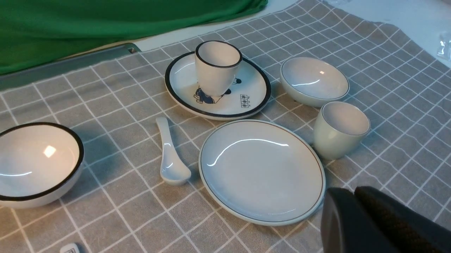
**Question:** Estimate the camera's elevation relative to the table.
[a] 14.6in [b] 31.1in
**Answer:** [a] 14.6in

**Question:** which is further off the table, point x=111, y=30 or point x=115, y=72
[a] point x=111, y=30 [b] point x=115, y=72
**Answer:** [a] point x=111, y=30

